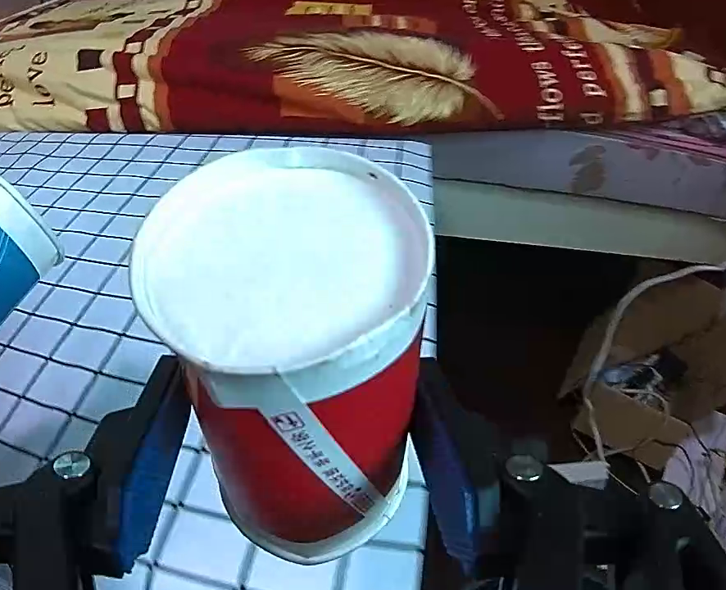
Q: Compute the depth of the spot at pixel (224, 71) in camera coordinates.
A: Approximately 60.5cm
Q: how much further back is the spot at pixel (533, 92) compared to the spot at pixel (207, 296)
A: Approximately 52.4cm
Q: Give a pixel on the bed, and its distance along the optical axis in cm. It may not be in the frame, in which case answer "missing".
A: (577, 174), 67.2cm
